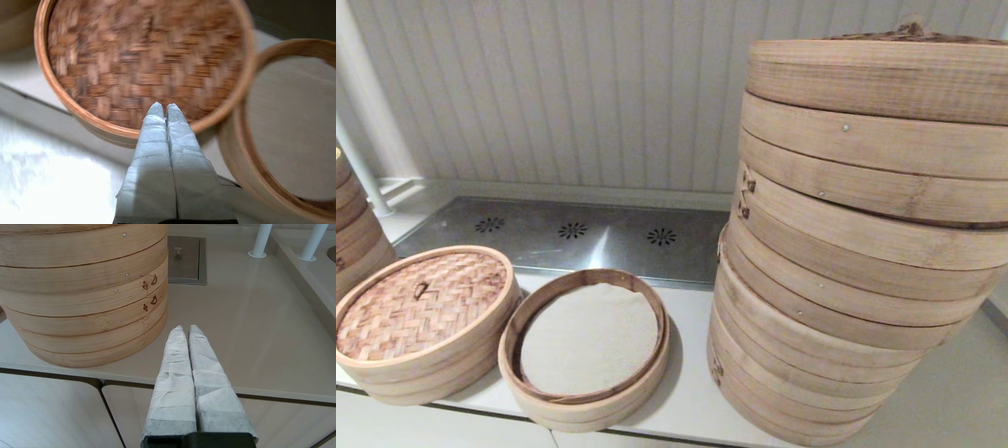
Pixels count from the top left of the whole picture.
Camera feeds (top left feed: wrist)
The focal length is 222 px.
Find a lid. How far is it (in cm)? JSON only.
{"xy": [145, 57], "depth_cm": 27.7}
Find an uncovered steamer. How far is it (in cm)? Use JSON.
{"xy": [300, 125], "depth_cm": 33.1}
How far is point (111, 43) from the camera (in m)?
0.28
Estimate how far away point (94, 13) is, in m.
0.28
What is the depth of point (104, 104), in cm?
26.3
